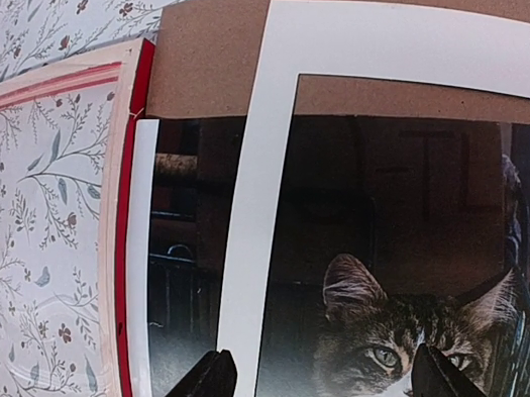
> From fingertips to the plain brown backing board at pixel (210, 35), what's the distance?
roughly 19.6 cm
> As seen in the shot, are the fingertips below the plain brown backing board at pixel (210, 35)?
yes
